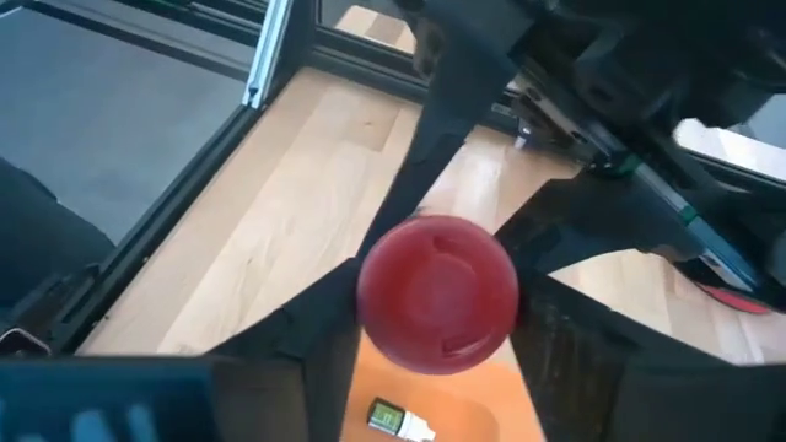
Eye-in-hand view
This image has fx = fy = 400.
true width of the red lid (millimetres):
37
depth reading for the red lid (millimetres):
89
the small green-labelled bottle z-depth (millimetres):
278
